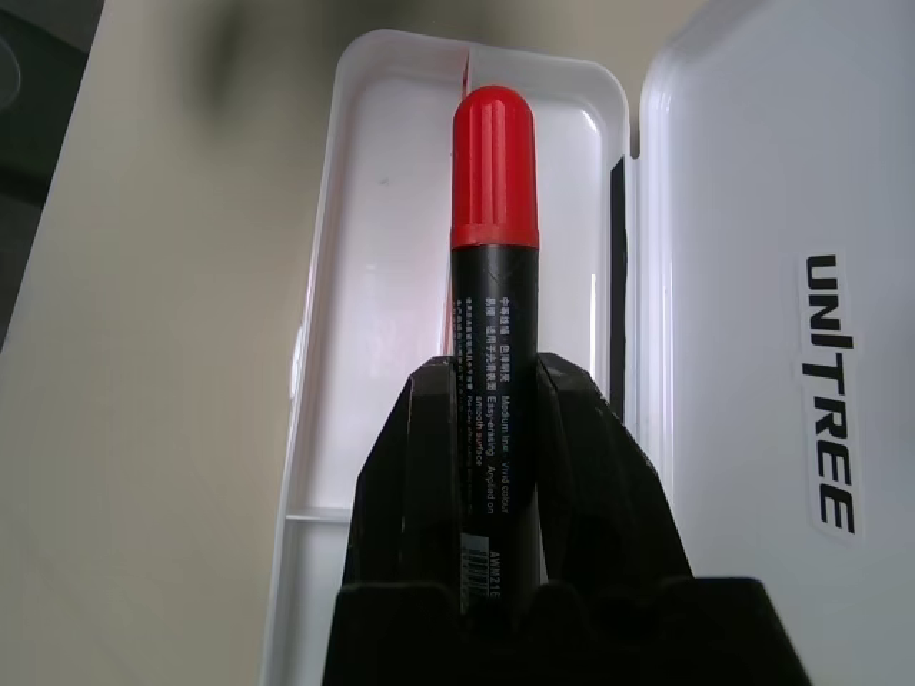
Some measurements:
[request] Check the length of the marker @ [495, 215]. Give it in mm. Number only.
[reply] 101
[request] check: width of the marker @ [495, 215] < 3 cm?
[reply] yes
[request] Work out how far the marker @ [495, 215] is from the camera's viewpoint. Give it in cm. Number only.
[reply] 11.1
